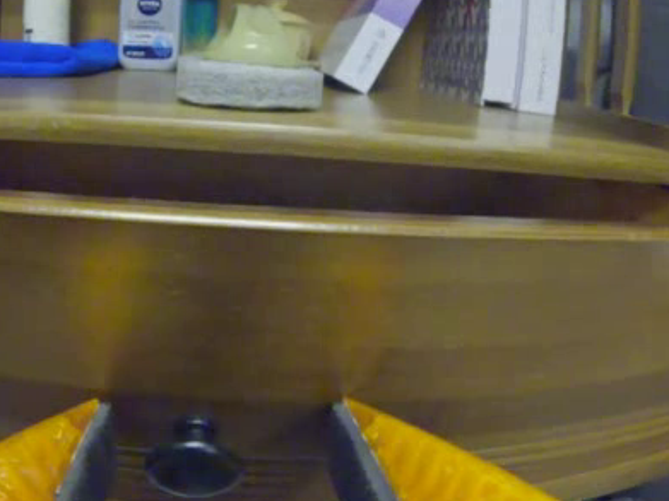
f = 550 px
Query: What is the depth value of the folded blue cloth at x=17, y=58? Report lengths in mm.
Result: 364 millimetres
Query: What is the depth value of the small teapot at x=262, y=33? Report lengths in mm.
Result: 253 millimetres
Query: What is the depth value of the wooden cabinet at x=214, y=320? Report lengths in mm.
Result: 138 millimetres
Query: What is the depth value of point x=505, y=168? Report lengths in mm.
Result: 230 millimetres
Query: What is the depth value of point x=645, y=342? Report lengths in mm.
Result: 173 millimetres
